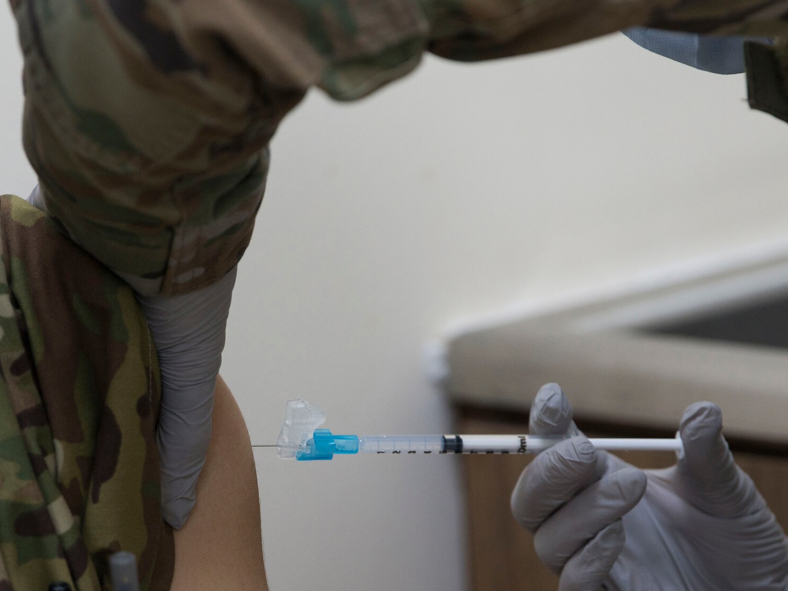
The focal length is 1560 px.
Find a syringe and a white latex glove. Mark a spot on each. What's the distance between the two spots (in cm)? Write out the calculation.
Syringe: at (328, 442), depth ≈ 59.2 cm
White latex glove: at (183, 380), depth ≈ 55.9 cm
Difference across the image ≈ 5.4 cm
Depth difference = 59.2 − 55.9 = 3.3 cm
Total distance = √(difference across the image² + depth difference²) = √(5.4² + 3.3²) = 6.3 cm
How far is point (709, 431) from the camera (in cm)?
64.0
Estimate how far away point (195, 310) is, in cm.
54.3
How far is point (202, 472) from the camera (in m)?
0.587
